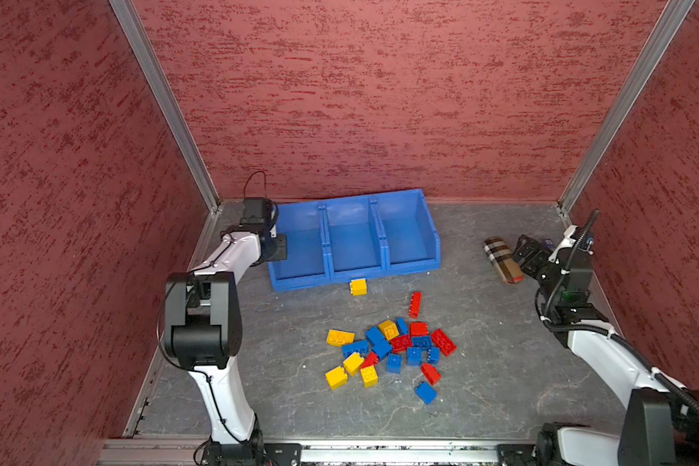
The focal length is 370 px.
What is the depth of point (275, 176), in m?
1.199
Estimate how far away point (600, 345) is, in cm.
55.6
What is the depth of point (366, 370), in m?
0.849
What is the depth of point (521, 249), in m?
0.798
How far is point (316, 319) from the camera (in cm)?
97.3
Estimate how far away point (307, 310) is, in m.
0.995
